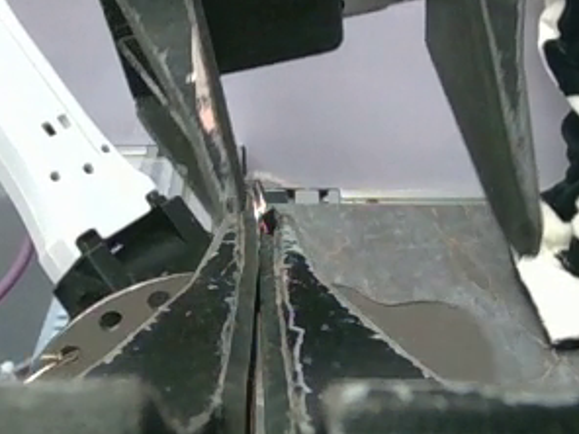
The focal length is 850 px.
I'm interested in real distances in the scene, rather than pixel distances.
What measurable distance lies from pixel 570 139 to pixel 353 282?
0.20m

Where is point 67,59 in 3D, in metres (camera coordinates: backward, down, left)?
(-0.737, -0.140, 0.197)

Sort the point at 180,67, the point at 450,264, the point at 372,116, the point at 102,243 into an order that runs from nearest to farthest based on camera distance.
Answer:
1. the point at 180,67
2. the point at 102,243
3. the point at 450,264
4. the point at 372,116

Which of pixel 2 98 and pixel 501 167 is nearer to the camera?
pixel 501 167

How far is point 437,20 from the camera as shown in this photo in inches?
8.24

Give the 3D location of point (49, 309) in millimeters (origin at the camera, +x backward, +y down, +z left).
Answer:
(-610, 65, 172)

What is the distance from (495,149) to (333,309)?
0.323ft

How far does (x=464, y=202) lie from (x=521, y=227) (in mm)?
547

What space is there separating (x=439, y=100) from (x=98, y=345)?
1.333 ft

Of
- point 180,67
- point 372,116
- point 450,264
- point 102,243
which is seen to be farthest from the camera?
point 372,116

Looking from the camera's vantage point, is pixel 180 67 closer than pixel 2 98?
Yes

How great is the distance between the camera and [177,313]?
98 millimetres

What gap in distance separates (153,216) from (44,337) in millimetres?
183

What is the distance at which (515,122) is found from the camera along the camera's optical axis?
0.18 m

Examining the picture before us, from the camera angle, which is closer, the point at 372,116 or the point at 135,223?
the point at 135,223

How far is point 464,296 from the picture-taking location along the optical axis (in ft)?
2.07

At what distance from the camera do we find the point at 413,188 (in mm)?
766

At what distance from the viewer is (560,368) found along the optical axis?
575mm

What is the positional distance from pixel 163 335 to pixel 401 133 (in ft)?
2.19

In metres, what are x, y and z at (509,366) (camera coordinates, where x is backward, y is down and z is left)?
(-0.575, 0.098, -0.145)

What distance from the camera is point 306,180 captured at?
0.78 m

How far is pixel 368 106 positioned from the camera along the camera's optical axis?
73.9cm

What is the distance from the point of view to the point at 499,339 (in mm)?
594
